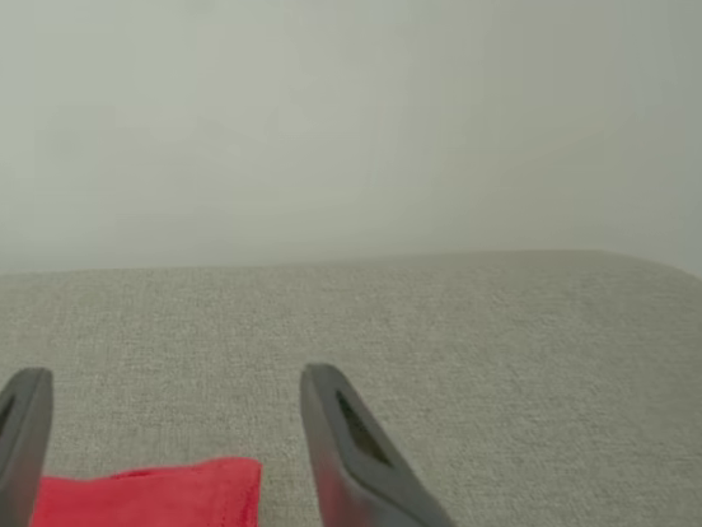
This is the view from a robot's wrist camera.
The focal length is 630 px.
Of the point at (127, 419) and the point at (159, 186), the camera is farther from the point at (159, 186).
The depth of the point at (583, 415) is 28 cm.
The range from the camera to the point at (211, 122) is 46 cm.
Seen from the camera, the pale wall at (197, 52) lies at a depth of 44 cm.
Between the point at (159, 186) and the pale wall at (197, 52), the distance is 10 cm.
The point at (576, 374) has a depth from the camera of 31 cm.
Between the point at (508, 414) and the point at (583, 415), the distance is 3 cm.
The point at (345, 162) has a depth from the camera of 50 cm.
